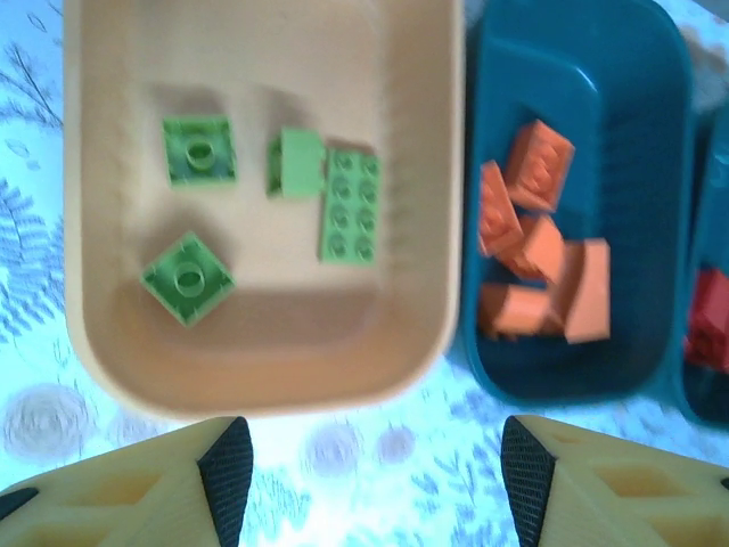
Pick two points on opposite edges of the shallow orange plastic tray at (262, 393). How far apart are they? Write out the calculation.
Real size ≈ 16.5 cm
Opposite edges: (65, 210), (461, 210)
Size in the image = 461 - 65 = 396 px
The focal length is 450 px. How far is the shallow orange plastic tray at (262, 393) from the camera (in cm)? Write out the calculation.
Distance from the camera = focal length * real size / size in the image = 450 * 16.5 / 396 = 18.8 cm
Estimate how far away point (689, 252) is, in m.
0.289
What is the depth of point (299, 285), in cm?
25.0
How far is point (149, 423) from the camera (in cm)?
22.7
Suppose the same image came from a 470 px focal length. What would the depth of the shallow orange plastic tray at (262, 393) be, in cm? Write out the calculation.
Distance from the camera = focal length * real size / size in the image = 470 * 16.5 / 396 = 19.6 cm
